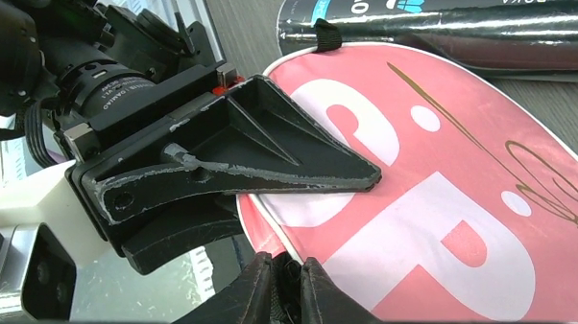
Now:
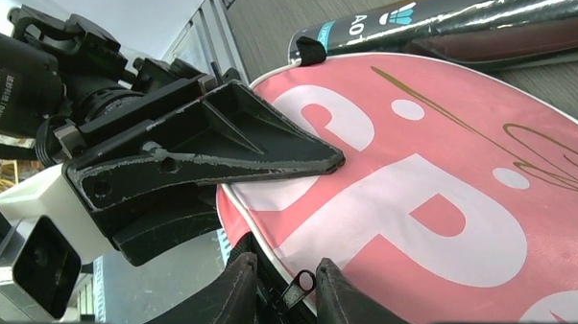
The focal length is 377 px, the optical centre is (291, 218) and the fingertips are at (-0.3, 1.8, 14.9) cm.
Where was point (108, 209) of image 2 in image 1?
[126, 221]
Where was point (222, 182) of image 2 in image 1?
[251, 192]
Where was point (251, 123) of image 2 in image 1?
[274, 123]
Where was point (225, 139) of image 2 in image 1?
[250, 142]
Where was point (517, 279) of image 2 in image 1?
[530, 312]
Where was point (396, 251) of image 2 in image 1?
[434, 283]
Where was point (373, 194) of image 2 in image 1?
[408, 218]
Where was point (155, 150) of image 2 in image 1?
[182, 157]
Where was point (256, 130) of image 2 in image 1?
[284, 134]
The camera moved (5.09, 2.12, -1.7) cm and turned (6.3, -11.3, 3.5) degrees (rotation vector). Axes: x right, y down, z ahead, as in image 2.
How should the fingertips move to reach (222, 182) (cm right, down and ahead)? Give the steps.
Same point in image 1: (251, 192)
Lens distortion: small
Without the rotation = (251, 192) rotated by (-6.3, 11.3, -3.5) degrees = (325, 234)
Parallax in x = 325 - 222 = 103 px
Pixels from centre = 325 - 291 = 34 px
Depth = (focal length · move right - pixels from centre · move ahead) / parallax = (377 · 5.09 - 34 · (-1.7)) / 103 = (1918.93 - (-57.8)) / 103 = 1976.73 / 103 = 19.2 cm
Right of the camera = (x - centre x) · depth / focal length = (222 - 291) · 19.2 / 377 = -3.5 cm
Down from the camera = (y - centre y) · depth / focal length = (182 - 218) · 19.2 / 377 = -1.8 cm
Offset = (right, down, depth) - fingertips = (-3.5, -1.8, 19.2) - (-0.3, 1.8, 14.9) = (-3.2, -3.6, 4.3) cm
Would the fingertips close on that exact spot? no
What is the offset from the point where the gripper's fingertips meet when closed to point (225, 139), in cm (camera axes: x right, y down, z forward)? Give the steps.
Same point in image 1: (250, 142)
Lens distortion: small
Without the rotation = (250, 142) rotated by (-6.3, 11.3, -3.5) degrees = (321, 185)
Parallax in x = 321 - 225 = 96 px
Pixels from centre = 321 - 291 = 30 px
Depth = (focal length · move right - pixels from centre · move ahead) / parallax = (377 · 5.09 - 30 · (-1.7)) / 96 = (1918.93 - (-51)) / 96 = 1969.93 / 96 = 20.5 cm
Right of the camera = (x - centre x) · depth / focal length = (225 - 291) · 20.5 / 377 = -3.6 cm
Down from the camera = (y - centre y) · depth / focal length = (139 - 218) · 20.5 / 377 = -4.3 cm
Offset = (right, down, depth) - fingertips = (-3.6, -4.3, 20.5) - (-0.3, 1.8, 14.9) = (-3.3, -6.1, 5.6) cm
Would the fingertips close on that exact spot? no
